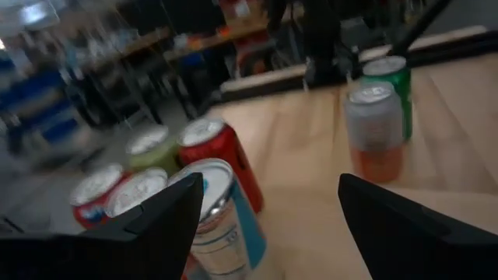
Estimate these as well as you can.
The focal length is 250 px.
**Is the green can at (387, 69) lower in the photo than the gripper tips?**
No.

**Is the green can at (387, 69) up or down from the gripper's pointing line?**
You'd move up.

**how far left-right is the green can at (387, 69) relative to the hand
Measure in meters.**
0.168 m right or so.

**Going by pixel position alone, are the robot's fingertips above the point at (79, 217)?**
Yes.

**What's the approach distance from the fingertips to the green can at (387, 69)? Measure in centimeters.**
The green can at (387, 69): 24.4 cm.

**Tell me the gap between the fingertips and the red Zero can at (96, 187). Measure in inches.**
That's about 8.1 in.

